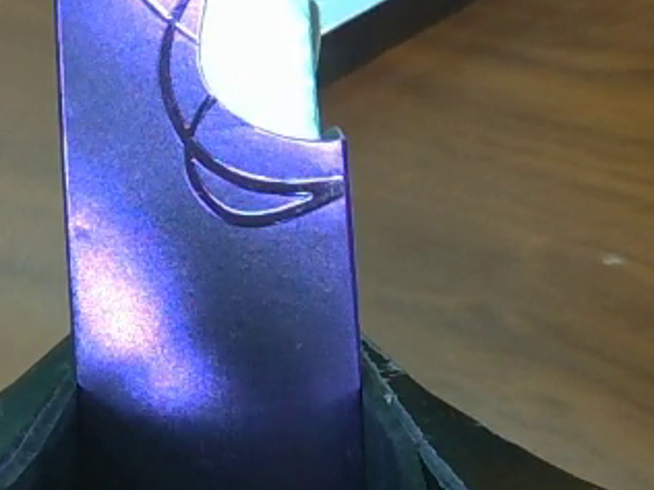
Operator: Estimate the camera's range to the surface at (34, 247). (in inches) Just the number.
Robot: 10.4
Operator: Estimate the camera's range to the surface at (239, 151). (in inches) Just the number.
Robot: 4.7
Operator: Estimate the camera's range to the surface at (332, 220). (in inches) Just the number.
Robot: 4.7
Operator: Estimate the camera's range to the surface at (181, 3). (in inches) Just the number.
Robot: 4.8
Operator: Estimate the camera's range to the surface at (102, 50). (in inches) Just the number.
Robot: 4.7
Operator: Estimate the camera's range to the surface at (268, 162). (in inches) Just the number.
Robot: 4.7
